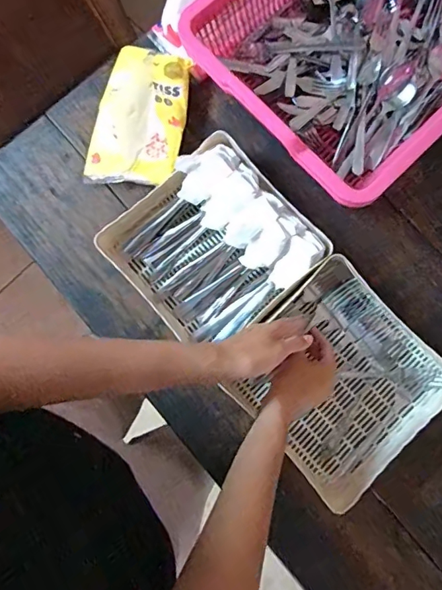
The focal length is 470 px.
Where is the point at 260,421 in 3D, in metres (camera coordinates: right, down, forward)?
(0.042, 0.126, 0.494)

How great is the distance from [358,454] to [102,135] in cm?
51.4

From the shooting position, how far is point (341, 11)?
22.73 inches

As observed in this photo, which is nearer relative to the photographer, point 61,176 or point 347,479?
point 347,479

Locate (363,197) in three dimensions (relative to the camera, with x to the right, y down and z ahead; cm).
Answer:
(15.7, -10.7, 49.8)

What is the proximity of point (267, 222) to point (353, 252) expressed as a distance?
13.6cm

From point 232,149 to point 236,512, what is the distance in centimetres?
40.4

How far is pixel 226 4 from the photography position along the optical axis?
541mm

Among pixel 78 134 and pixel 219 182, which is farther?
pixel 78 134

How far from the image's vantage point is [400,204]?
0.601 meters

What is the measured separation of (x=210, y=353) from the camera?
439 millimetres

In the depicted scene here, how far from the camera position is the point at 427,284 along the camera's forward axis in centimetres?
59.1

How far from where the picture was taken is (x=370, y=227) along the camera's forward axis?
61.1 cm

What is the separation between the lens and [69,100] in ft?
2.157

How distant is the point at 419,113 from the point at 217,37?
0.916ft

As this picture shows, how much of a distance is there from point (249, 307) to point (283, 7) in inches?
16.18

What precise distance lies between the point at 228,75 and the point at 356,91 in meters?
0.175

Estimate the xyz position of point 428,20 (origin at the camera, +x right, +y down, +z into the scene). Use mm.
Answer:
(270, -357, 557)

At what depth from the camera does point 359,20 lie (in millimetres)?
568

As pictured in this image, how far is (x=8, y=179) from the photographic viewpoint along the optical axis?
65.8 centimetres

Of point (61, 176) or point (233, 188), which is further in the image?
point (61, 176)
